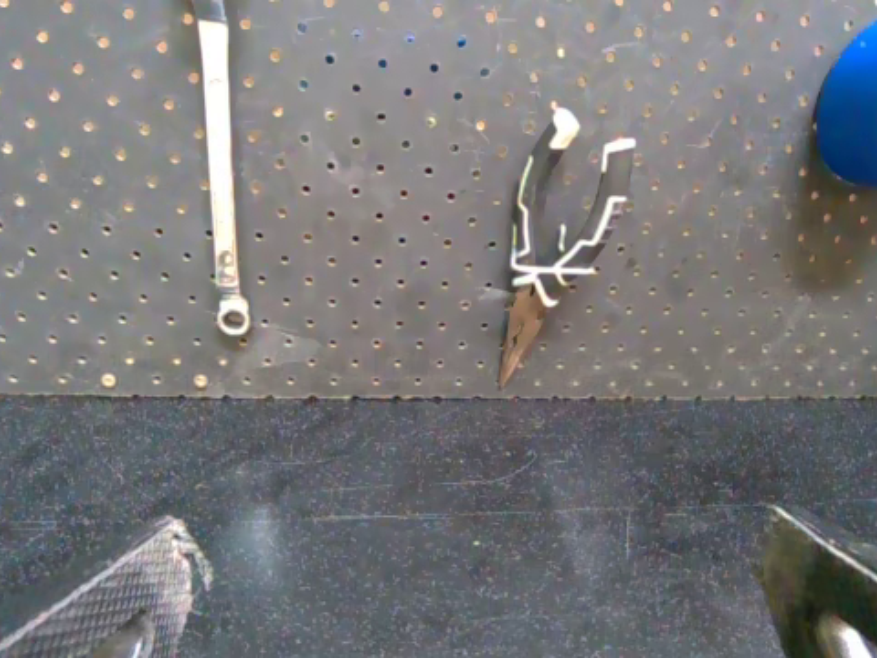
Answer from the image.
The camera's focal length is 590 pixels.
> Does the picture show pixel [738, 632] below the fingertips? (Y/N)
Y
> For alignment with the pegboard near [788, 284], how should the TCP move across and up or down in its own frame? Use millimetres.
right: 192 mm, then down: 69 mm
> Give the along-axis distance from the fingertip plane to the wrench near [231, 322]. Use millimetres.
232 mm
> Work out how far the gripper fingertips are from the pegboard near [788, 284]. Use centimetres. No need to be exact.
36 cm
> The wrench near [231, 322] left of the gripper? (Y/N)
Y
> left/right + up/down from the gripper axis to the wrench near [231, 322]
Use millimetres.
left: 150 mm, then down: 76 mm
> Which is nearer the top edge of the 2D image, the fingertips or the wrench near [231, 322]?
the wrench near [231, 322]
